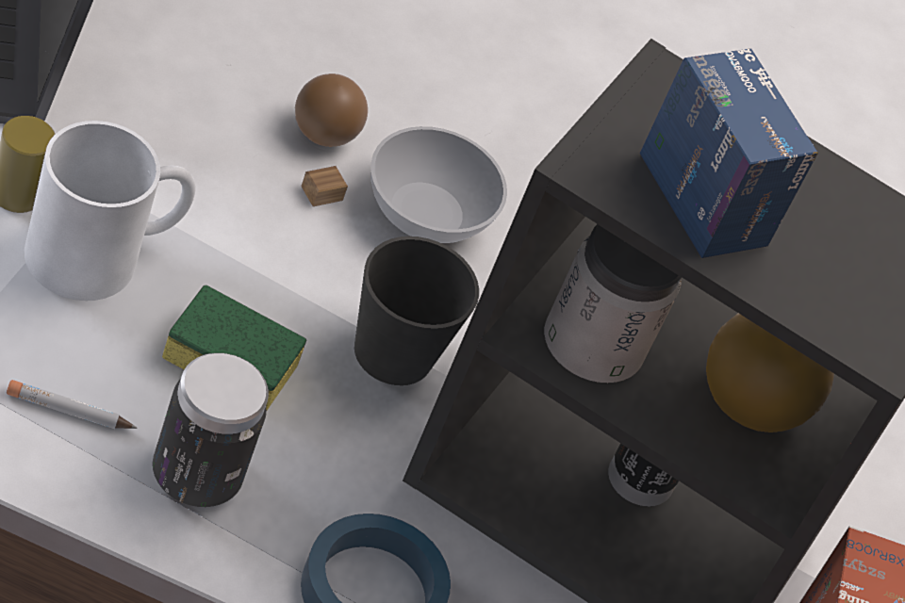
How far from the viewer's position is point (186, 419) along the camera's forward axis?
1.792 meters

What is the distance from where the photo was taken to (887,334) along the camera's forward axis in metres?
1.657

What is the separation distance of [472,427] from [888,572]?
0.357m

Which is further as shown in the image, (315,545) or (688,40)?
(688,40)

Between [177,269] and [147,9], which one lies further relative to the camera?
[147,9]

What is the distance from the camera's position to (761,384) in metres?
1.744

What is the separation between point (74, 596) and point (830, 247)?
1.048m

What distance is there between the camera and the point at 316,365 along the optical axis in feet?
6.431

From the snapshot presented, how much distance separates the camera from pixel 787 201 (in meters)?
1.644

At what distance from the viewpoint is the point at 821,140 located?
2.260 metres

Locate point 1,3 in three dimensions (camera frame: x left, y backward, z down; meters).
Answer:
(0.350, -2.092, -0.232)

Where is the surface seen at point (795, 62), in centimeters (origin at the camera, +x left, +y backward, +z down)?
(-29.4, -231.5, -20.5)

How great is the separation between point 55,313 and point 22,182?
102mm

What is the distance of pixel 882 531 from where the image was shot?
6.568ft

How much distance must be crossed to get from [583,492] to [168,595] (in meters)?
0.314

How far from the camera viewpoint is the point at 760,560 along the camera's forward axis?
1938 millimetres

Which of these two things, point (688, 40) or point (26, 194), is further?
point (688, 40)

